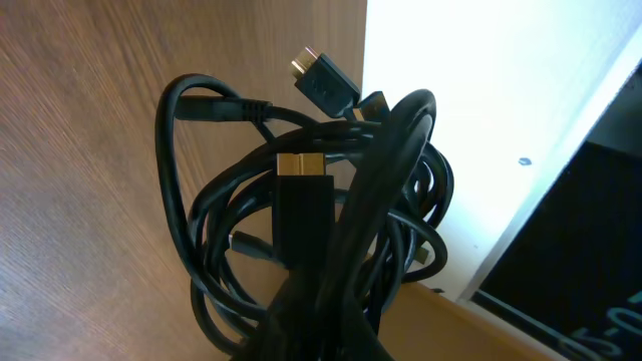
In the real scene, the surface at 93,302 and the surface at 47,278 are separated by 73 millimetres, point to point.
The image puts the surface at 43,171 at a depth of 281 millimetres.
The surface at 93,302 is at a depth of 382 millimetres.
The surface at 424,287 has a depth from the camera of 1017 millimetres.
